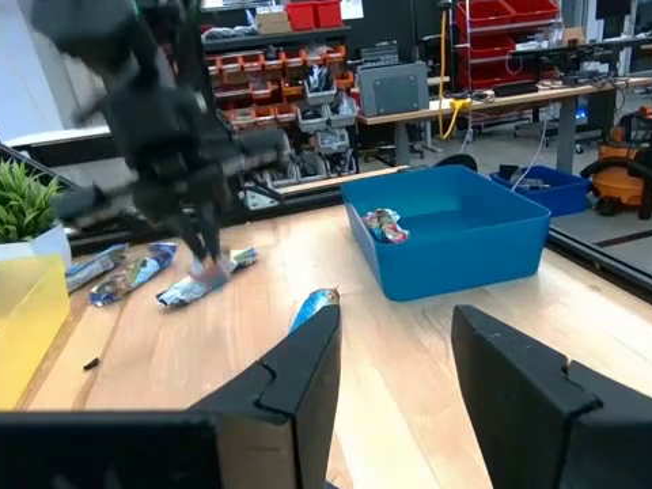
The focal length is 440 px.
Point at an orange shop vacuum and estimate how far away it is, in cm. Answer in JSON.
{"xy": [635, 171], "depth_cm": 234.9}
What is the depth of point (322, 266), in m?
0.56
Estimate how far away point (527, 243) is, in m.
0.45
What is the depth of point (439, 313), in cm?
42.7
